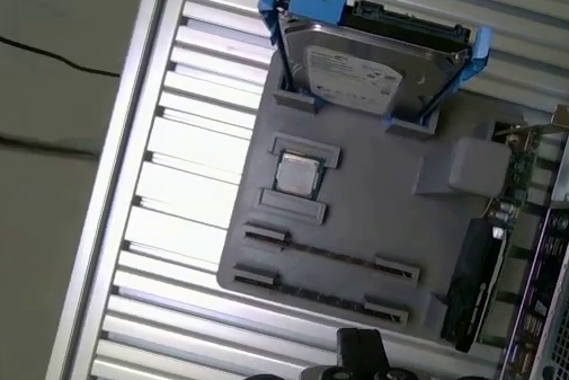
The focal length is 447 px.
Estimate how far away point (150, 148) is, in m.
0.376
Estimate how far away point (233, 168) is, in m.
0.376
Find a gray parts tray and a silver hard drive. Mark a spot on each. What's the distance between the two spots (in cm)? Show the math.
Gray parts tray: pixel (417, 224), depth ≈ 37.0 cm
Silver hard drive: pixel (360, 70), depth ≈ 27.0 cm
Offset in the image plane ≈ 11.2 cm
Depth offset = 37.0 - 27.0 = 10.0 cm
Distance = √(offset in the image plane² + depth offset²) = √(11.2² + 10.0²) = 15.0 cm
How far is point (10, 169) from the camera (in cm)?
115.7
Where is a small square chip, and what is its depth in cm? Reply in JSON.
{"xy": [297, 171], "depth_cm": 36.2}
